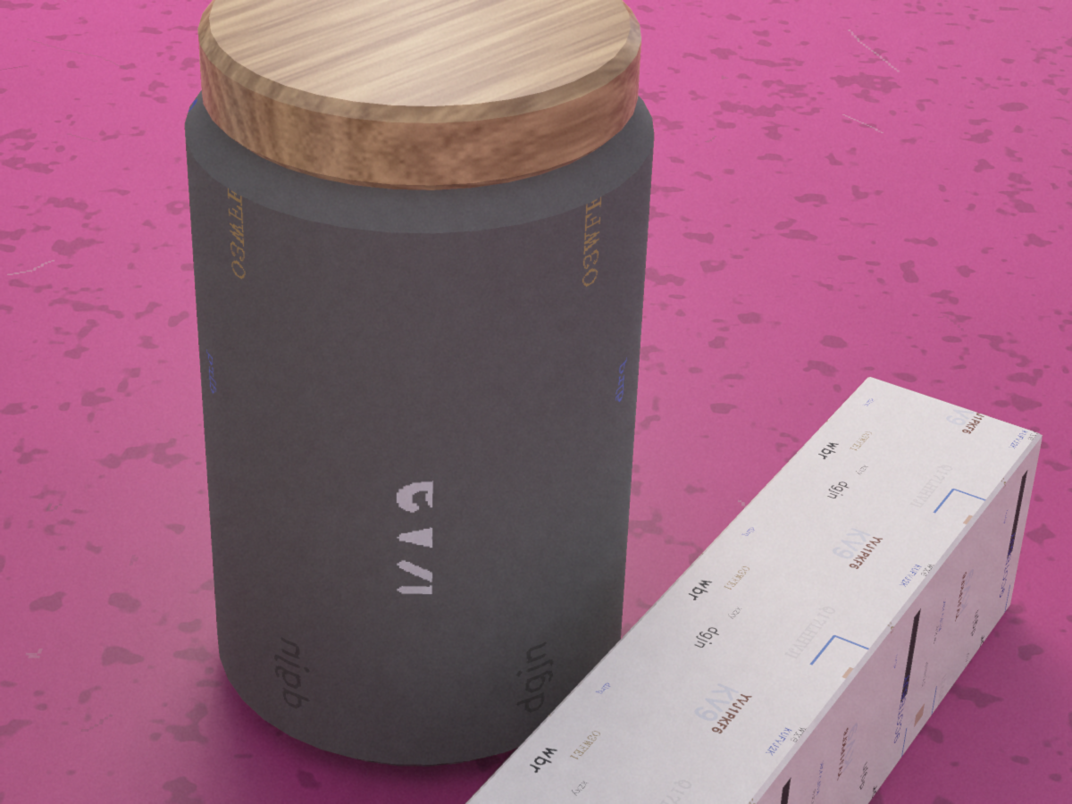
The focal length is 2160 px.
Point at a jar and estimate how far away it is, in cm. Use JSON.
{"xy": [418, 358], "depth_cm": 36.1}
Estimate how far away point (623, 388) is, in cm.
39.3
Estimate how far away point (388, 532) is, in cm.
38.1
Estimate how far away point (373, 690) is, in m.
0.40
